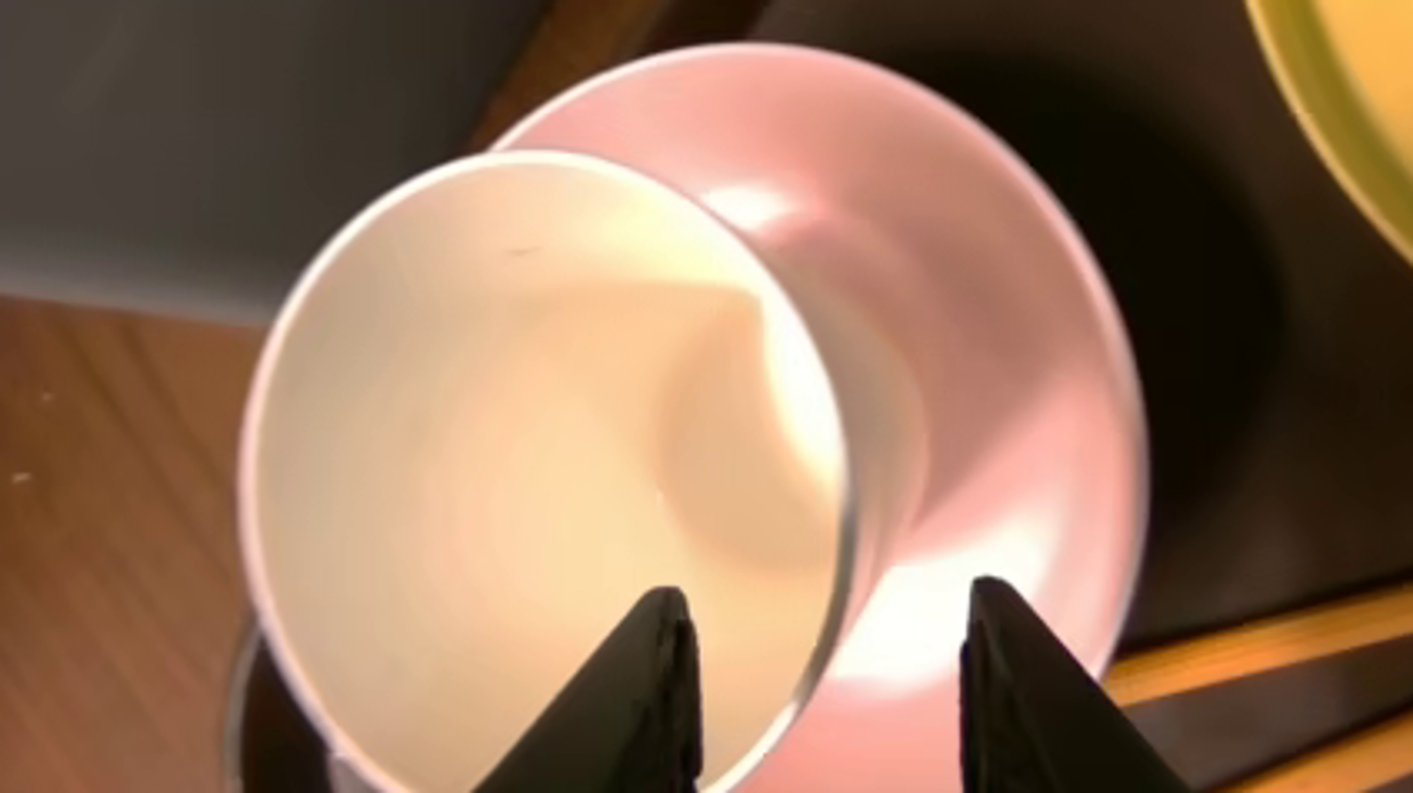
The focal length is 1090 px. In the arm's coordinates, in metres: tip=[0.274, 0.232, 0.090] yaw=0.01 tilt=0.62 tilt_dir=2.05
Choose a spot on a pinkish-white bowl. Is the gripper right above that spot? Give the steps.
Pinkish-white bowl: pixel (1014, 338)
Spot straight below the gripper: (970, 551)
Error right in the image: about 0.009 m
Error up in the image: about 0.034 m
Image right, in the arm's axes = (cos(yaw), sin(yaw)) = (cos(0.01), sin(0.01)) = (1.000, 0.010)
Image up, in the arm's axes = (-sin(yaw), cos(yaw)) = (-0.010, 1.000)
Move = error right * image right + error up * image up = 0.009 * (1.000, 0.010) + 0.034 * (-0.010, 1.000) = (0.009, 0.034) m
Target = tip + move = (0.274, 0.232) + (0.009, 0.034) = (0.283, 0.266) m
Length of the move = sqrt(0.009^2 + 0.034^2) = 0.035 m
Lined up (within 0.02 m)? 0.035 >= 0.02, so no
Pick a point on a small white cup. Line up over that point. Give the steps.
Small white cup: pixel (521, 454)
Spot straight below the gripper: (970, 551)
Error right in the image: about -0.060 m
Error up in the image: about 0.016 m
Image right, in the arm's axes = (cos(yaw), sin(yaw)) = (cos(0.01), sin(0.01)) = (1.000, 0.010)
Image up, in the arm's axes = (-sin(yaw), cos(yaw)) = (-0.010, 1.000)
Move = error right * image right + error up * image up = -0.060 * (1.000, 0.010) + 0.016 * (-0.010, 1.000) = (-0.060, 0.015) m
Target = tip + move = (0.274, 0.232) + (-0.060, 0.015) = (0.214, 0.247) m
Length of the move = sqrt((-0.060)^2 + 0.015^2) = 0.062 m
Lined up before moving (within 0.02 m)? 0.062 >= 0.02, so no
